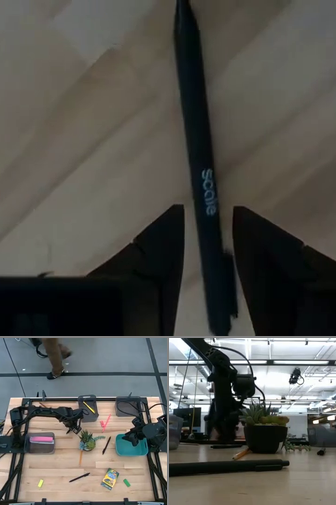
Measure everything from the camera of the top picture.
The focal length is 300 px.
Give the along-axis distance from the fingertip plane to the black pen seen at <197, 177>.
1.3 cm forward.
